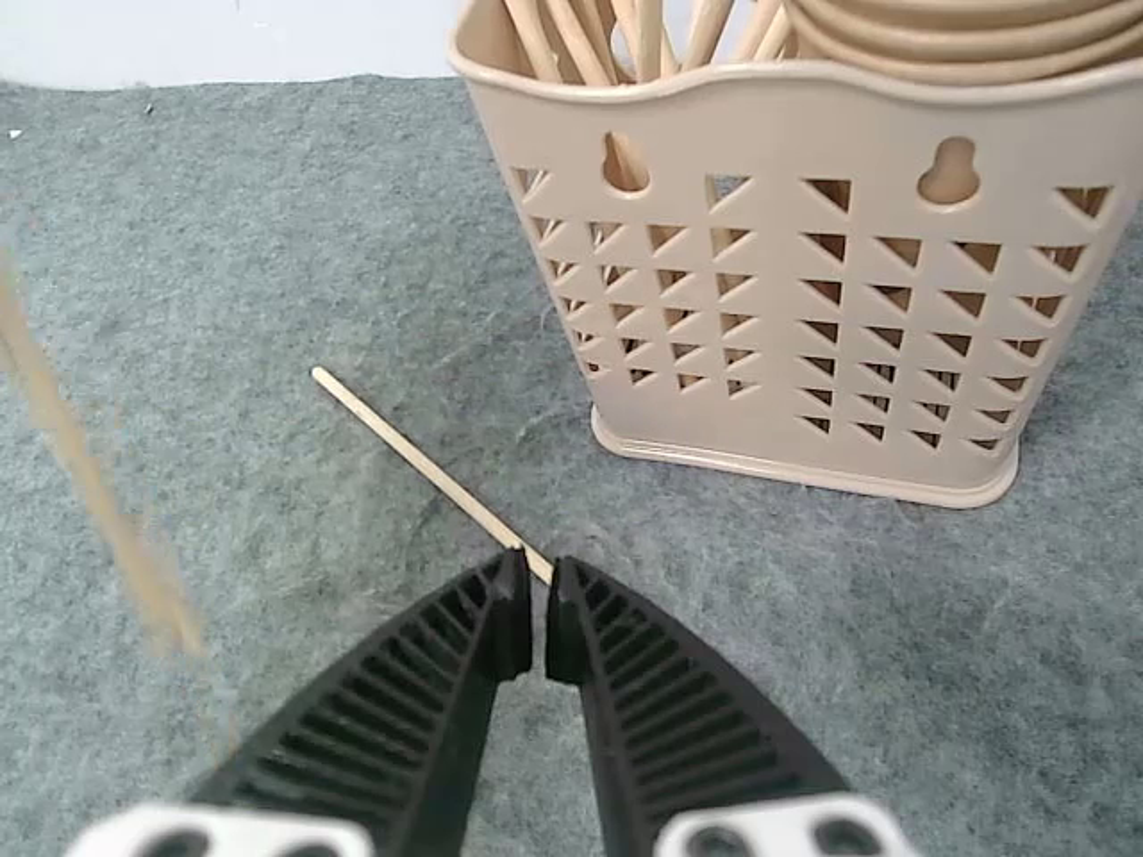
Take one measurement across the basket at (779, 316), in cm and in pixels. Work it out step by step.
Physical size ~ 13.3 cm
Opposite edges: (528, 234), (1091, 288)
Apparent size = sqrt((1091 - 528)**2 + (288 - 234)**2) = 566 px
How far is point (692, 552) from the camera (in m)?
0.27
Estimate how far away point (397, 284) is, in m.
0.38
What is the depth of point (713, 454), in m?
0.29
